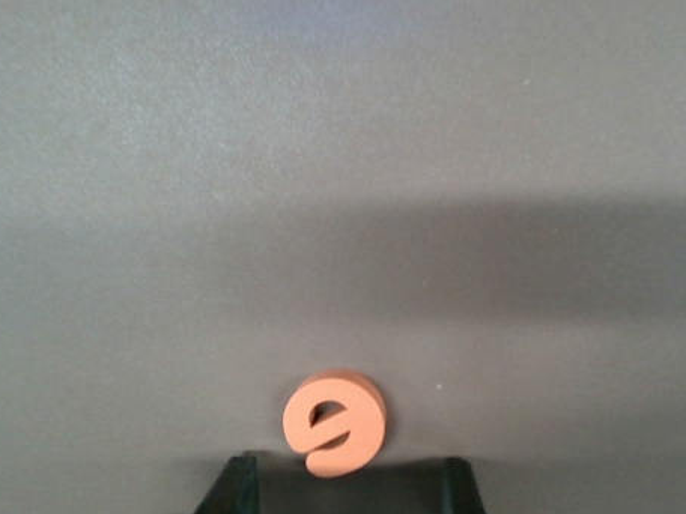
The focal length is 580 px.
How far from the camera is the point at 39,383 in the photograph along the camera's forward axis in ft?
0.533

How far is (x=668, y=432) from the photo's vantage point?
141mm

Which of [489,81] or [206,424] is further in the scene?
[206,424]

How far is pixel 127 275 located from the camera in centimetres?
15.5

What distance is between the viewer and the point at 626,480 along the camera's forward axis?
0.472 feet

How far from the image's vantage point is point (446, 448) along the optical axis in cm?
14.9

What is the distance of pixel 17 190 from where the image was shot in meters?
0.156

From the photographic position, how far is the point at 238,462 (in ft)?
0.500

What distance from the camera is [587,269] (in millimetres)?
139

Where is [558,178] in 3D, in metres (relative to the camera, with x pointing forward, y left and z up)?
(0.137, -0.052, 0.019)

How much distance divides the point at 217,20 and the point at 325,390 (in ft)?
0.305

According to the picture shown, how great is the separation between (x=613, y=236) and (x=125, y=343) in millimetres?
128

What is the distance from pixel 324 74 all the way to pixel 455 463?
10.2 centimetres

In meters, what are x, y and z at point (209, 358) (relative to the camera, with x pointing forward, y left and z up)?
(0.155, 0.035, -0.027)

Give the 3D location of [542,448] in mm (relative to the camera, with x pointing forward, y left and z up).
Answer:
(146, -52, -50)

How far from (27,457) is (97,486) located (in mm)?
21

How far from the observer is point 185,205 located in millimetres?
150

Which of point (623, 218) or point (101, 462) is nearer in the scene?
point (623, 218)

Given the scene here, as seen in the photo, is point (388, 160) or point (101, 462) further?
point (101, 462)

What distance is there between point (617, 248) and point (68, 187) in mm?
138

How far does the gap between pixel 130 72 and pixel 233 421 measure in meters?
0.092
